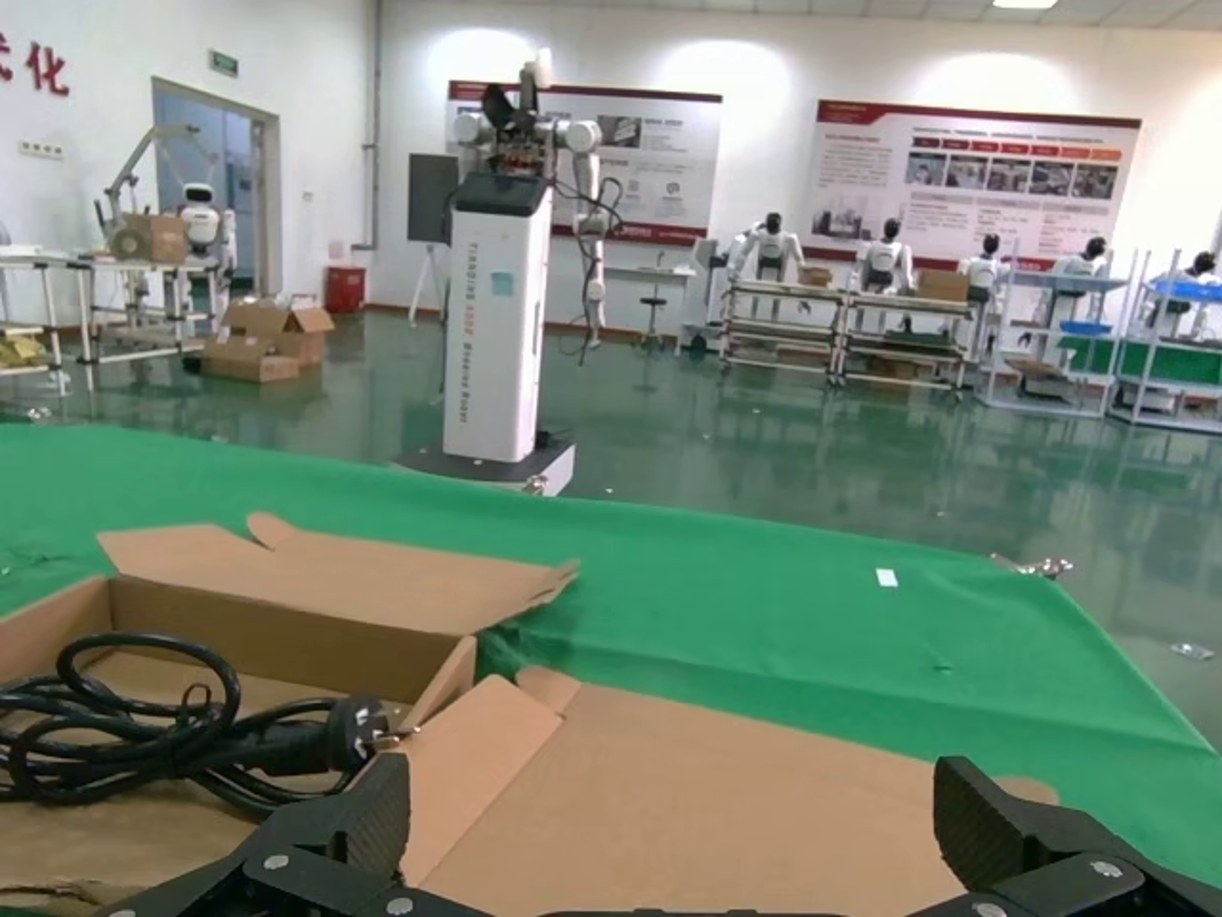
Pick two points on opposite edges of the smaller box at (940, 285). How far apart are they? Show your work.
True span ≈ 35.9 cm
Edges: (918, 282), (967, 289)
Span in pixels = sqrt((967 - 918)^2 + (289 - 282)^2) = 49 px
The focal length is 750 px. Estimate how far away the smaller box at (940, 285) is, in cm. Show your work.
Distance from the camera = focal length * true span / span in pixels = 750 * 35.9 / 49 = 549.5 cm
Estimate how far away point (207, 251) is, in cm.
476.0
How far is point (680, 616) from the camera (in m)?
0.600
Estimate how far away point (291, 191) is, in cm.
609.6
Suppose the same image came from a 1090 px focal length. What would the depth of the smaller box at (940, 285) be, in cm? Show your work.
Distance from the camera = focal length * true span / span in pixels = 1090 * 35.9 / 49 = 798.6 cm
